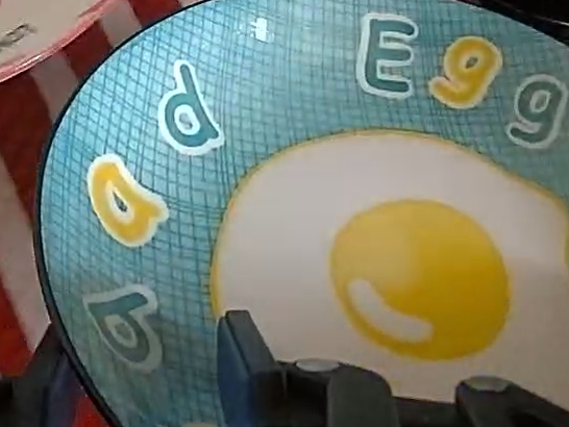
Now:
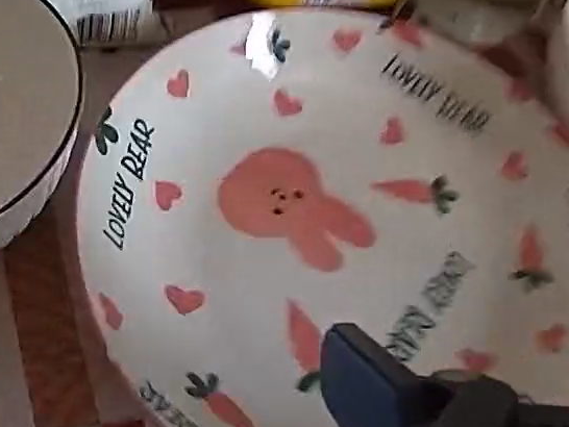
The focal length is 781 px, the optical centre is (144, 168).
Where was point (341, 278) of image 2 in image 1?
out of view
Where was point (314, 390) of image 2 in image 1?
out of view
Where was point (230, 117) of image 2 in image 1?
out of view
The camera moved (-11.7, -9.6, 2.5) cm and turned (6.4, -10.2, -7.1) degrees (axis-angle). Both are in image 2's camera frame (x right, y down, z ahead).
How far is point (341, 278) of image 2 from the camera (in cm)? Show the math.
Same point in image 1: out of view, so can't triangulate
Estimated depth ≈ 26.1 cm
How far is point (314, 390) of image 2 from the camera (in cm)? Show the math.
Same point in image 1: out of view, so can't triangulate
Estimated depth ≈ 23.8 cm
